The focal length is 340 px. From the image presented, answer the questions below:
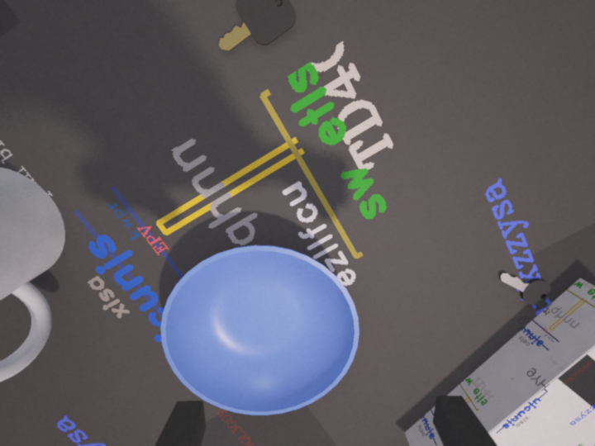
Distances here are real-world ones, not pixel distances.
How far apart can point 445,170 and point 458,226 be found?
0.134 ft

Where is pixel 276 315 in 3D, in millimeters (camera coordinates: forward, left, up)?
(245, 15, -66)

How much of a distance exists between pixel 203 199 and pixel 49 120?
0.099m

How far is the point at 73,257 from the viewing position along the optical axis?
0.230 meters

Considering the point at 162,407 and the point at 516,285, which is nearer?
the point at 516,285

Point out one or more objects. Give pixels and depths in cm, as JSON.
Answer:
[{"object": "key", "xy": [260, 22], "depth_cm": 19.0}, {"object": "box", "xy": [535, 381], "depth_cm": 23.0}, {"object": "bowl", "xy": [259, 329], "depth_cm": 24.8}]

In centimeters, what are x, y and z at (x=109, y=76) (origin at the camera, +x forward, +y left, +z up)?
(19.8, 10.9, 8.5)

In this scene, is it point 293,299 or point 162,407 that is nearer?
point 293,299

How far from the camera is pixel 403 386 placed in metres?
0.273

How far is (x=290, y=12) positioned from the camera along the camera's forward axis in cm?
18.9

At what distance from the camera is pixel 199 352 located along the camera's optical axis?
0.238 metres

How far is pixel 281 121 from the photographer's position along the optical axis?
20.9 cm

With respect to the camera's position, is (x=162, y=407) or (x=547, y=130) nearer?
(x=547, y=130)

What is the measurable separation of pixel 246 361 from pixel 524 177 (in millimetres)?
229

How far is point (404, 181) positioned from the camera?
223mm

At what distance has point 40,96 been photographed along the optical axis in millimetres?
200

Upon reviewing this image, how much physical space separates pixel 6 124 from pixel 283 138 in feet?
0.541

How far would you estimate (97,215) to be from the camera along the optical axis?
0.222 metres
